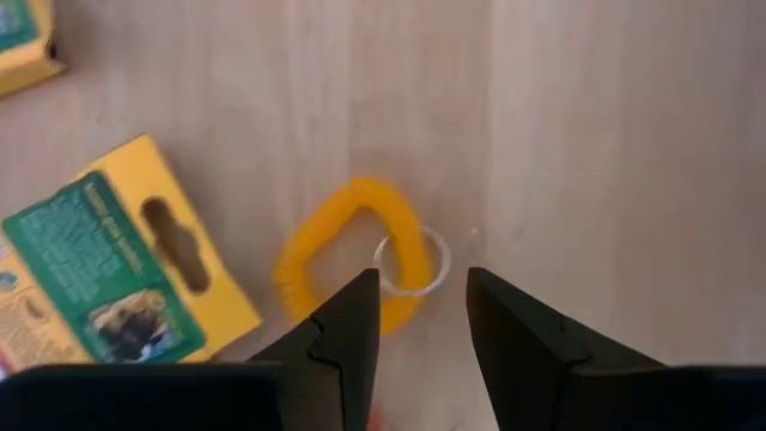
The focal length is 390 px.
**Question:** Gripper pointing at the yellow-orange crayon box @ (120, 281) with under 4.9 centimeters of offset from its axis? True or false?
**Answer:** False.

**Question:** what is distance of the yellow-orange crayon box @ (120, 281) to the camera
In cm, please.
**Answer:** 11.6 centimeters.

